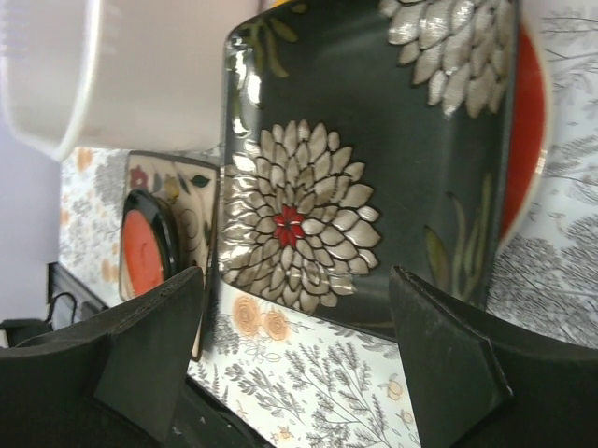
Operator check: the red plate seen at column 533, row 92 left or right of TCP? Return JSON. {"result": "right"}
With 0.045 metres more along my pointing direction, would I still be short of the red plate seen at column 533, row 92? Return JSON. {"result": true}
